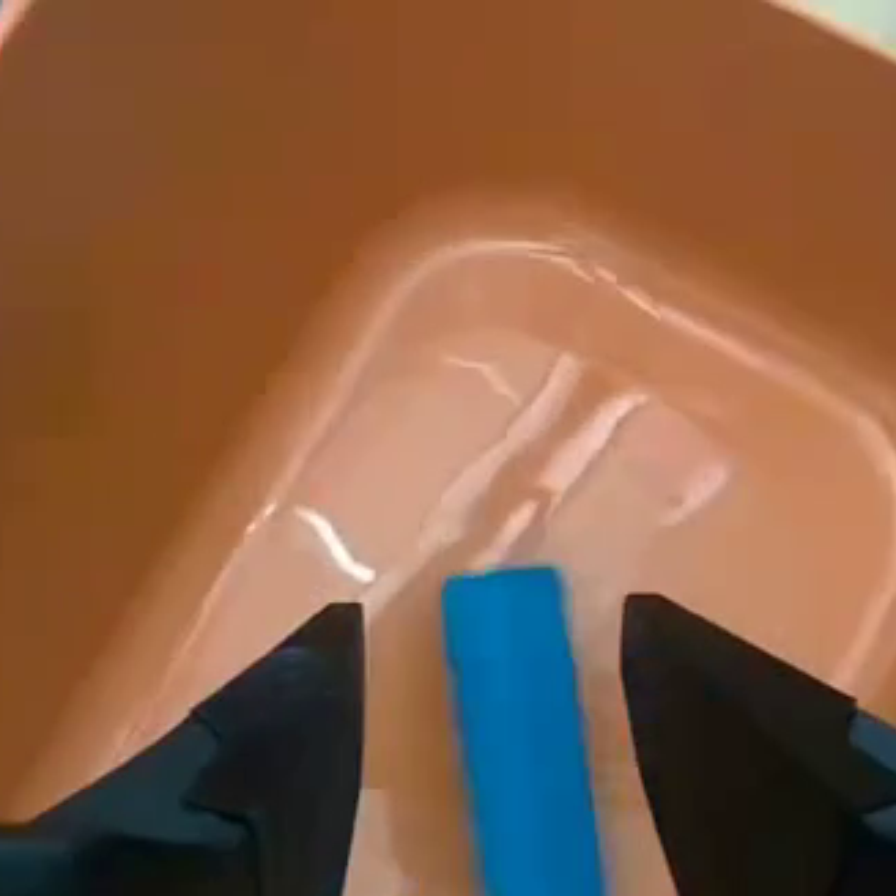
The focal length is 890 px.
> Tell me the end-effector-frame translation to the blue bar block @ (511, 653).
right: 0.4in, then down: 1.1in, then forward: 2.0in
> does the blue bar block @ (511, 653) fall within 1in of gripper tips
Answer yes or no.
no
